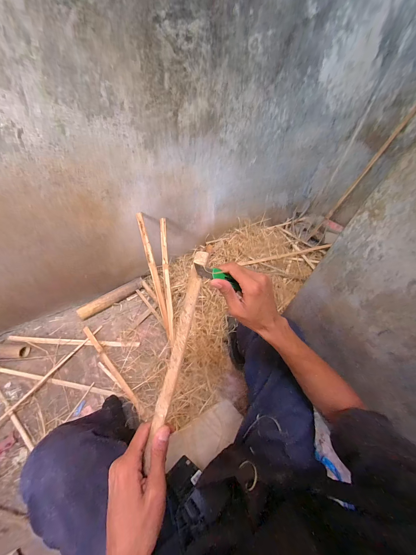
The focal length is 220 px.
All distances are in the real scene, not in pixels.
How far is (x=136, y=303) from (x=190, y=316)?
0.87 meters

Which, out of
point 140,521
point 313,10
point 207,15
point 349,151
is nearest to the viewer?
point 140,521

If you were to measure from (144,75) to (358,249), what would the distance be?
70.5 centimetres

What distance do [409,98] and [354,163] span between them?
315 millimetres

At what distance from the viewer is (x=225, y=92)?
70.9 cm

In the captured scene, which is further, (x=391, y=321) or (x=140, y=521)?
(x=391, y=321)

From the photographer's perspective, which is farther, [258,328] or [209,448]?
[209,448]

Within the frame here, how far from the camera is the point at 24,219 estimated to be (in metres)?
0.70

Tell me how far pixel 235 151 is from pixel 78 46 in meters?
0.57

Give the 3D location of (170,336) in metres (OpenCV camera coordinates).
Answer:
(-0.158, 0.244, 0.899)

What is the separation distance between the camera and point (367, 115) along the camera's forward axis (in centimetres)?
108.8

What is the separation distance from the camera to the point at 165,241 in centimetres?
95.3

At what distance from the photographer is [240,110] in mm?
773

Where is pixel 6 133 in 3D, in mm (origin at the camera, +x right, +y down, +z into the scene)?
(-501, -358, 540)

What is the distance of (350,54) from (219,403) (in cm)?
140.1

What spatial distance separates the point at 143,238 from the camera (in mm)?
886

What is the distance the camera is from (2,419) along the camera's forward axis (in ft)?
2.72

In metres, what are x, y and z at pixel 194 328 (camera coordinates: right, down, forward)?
(-0.062, 0.225, 0.961)

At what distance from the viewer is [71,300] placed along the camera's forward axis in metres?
1.08

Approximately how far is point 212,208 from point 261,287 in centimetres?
81.7

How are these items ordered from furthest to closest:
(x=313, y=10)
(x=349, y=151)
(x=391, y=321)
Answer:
(x=349, y=151)
(x=313, y=10)
(x=391, y=321)

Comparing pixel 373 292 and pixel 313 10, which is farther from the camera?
pixel 313 10

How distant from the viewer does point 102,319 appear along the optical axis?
107.8 centimetres
